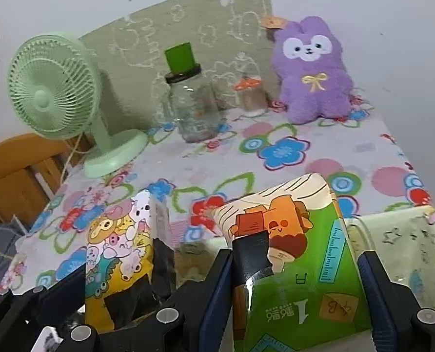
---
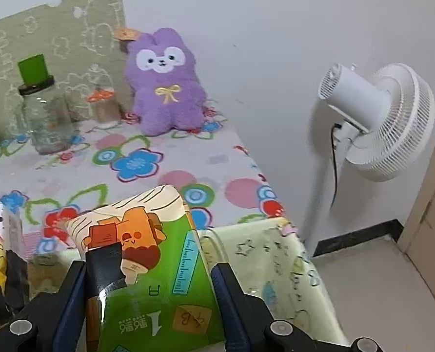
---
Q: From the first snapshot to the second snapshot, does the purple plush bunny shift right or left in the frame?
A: left
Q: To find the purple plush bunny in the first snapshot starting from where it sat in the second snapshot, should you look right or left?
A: right
